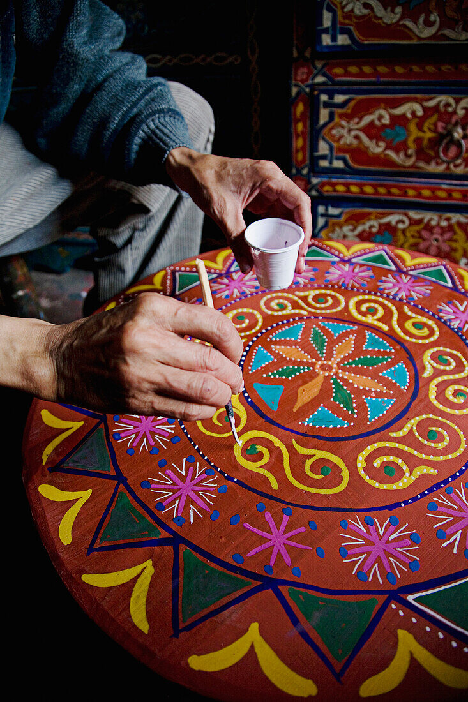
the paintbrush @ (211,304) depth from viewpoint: 0.51 m.
